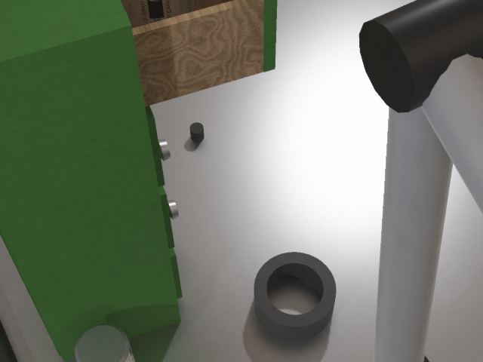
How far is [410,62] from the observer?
2.063ft

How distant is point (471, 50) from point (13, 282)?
2.726ft

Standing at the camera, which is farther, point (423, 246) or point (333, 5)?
point (333, 5)

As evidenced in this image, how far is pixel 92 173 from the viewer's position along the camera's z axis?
34.95 inches

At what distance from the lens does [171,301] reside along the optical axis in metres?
1.18

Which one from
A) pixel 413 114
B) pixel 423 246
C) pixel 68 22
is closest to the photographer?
pixel 413 114

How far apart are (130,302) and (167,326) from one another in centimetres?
11.2

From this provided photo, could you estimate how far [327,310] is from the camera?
119.9 cm

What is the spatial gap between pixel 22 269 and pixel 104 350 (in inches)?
6.60

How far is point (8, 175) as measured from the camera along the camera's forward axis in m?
0.84

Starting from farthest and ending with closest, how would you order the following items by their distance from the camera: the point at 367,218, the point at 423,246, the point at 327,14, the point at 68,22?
the point at 327,14 > the point at 367,218 > the point at 423,246 > the point at 68,22

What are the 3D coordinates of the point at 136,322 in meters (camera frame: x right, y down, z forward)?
(-0.137, 0.186, 1.199)

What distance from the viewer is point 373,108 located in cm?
143.3

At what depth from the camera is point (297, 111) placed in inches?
56.37

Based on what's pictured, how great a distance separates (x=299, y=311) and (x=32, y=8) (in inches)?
25.43

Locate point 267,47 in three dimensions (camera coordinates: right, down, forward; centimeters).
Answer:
(2.5, -12.6, 86.5)

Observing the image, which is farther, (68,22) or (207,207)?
(207,207)

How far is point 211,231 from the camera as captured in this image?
1319mm

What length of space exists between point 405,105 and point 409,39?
5.3cm

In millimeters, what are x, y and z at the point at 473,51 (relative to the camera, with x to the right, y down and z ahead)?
(164, -92, 645)

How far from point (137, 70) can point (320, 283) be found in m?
0.54

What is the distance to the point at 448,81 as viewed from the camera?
639 millimetres

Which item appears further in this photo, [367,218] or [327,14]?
[327,14]
